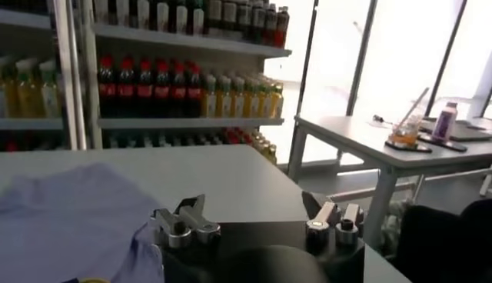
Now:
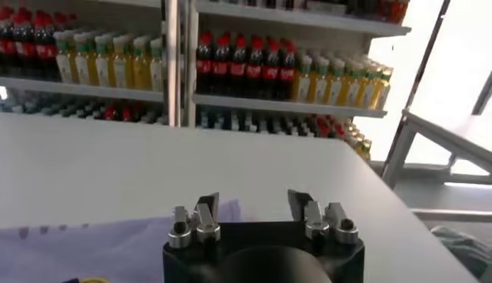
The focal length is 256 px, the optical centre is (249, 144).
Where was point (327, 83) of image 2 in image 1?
[232, 98]
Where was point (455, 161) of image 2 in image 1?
[341, 155]
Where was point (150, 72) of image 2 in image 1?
[42, 98]
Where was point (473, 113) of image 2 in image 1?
[347, 114]
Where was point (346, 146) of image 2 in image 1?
[254, 151]
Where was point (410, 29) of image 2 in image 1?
[291, 52]
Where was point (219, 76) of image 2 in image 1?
[126, 98]
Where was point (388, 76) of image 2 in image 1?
[280, 90]
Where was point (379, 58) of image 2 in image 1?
[272, 75]
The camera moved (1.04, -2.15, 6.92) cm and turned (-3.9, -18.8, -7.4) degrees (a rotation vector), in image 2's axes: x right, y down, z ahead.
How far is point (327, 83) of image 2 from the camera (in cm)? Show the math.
Same point in image 1: (232, 98)
Lens distortion: small
With the camera's turn undone = (232, 98) rotated by (3.9, 18.8, 7.4) degrees = (326, 81)
Disparity in y = 81 - 83 = -2 px, too small to triangulate
Estimated depth ~ 108.0 cm
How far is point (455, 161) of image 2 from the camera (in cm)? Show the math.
Same point in image 1: (341, 155)
Lens distortion: small
With the camera's turn undone = (341, 155) rotated by (3.9, 18.8, 7.4) degrees = (451, 158)
Disparity in x = 451 - 455 = -4 px, too small to triangulate
Estimated depth ~ 208.0 cm
